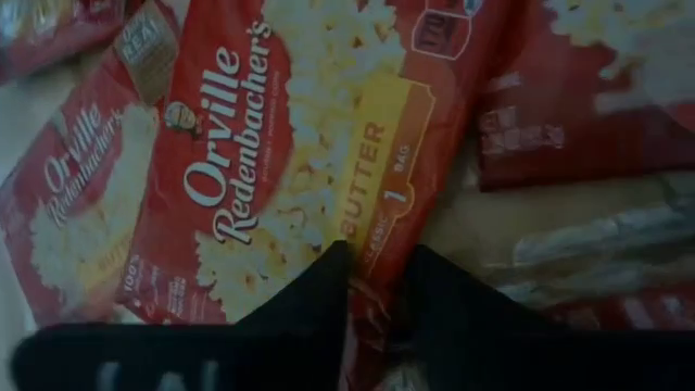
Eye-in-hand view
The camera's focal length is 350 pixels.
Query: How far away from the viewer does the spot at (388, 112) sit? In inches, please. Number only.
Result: 3.5
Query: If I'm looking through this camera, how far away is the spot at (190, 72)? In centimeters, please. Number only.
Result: 11.3
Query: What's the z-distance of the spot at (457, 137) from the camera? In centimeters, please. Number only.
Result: 8.6
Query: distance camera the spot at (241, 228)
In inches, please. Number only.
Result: 4.3
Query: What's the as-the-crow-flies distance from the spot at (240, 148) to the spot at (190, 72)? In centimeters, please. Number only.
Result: 3.2
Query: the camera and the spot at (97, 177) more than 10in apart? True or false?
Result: False.
